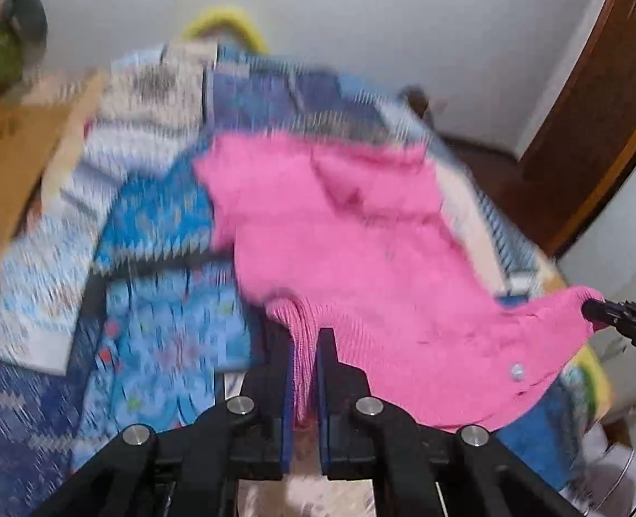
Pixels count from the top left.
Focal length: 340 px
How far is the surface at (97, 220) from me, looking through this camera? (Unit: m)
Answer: 0.354 metres.
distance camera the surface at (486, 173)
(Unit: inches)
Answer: 77.7 inches.
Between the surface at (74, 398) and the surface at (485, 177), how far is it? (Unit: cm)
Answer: 222.4 centimetres.
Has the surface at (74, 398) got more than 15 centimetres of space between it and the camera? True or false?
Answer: True.
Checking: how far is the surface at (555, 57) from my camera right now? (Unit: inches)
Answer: 60.8 inches.
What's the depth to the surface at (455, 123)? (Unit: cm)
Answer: 192.0 centimetres.
